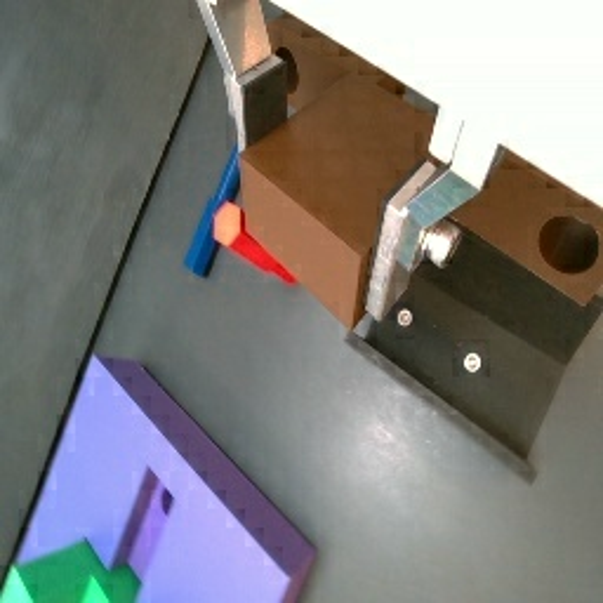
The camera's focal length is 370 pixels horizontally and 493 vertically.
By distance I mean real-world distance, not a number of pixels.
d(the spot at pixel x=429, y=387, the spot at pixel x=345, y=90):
16.3 centimetres
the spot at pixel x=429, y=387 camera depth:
26.0 centimetres
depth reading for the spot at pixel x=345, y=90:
18.1 centimetres
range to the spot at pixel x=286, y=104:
16.3 centimetres
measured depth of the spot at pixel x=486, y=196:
16.5 centimetres
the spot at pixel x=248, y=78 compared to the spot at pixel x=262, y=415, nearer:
The spot at pixel x=248, y=78
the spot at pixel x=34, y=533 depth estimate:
33.7 centimetres
